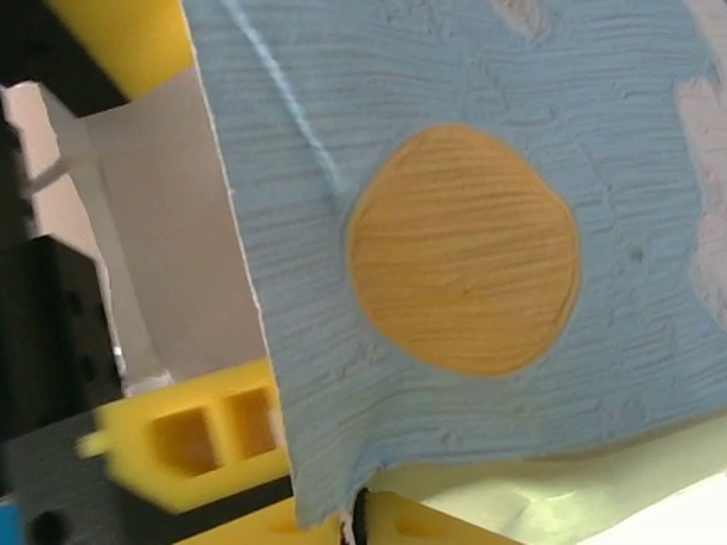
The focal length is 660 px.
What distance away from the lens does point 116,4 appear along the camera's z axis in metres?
0.14

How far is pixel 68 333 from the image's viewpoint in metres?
0.15

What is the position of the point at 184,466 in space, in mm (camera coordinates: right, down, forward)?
(-29, 32, 106)

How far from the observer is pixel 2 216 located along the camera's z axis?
5.40 inches

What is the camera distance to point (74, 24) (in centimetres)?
14.4

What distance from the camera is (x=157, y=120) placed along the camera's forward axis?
0.18 m

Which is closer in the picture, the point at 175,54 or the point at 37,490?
the point at 37,490

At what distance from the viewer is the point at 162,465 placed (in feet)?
0.34

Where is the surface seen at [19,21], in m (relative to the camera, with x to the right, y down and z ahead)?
(-0.073, -0.054, 0.139)

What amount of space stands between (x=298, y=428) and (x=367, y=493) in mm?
13

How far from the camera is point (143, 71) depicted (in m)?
0.17

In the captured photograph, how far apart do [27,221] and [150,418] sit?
70 mm

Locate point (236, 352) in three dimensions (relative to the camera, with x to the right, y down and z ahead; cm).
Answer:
(-3.5, 2.2, 17.9)

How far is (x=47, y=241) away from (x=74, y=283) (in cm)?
1.2

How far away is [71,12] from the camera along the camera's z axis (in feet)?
0.46

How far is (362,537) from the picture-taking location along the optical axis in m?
0.08

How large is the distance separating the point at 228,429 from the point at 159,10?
0.10m

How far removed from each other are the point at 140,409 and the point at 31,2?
0.09 meters

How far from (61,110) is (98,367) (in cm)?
7.1
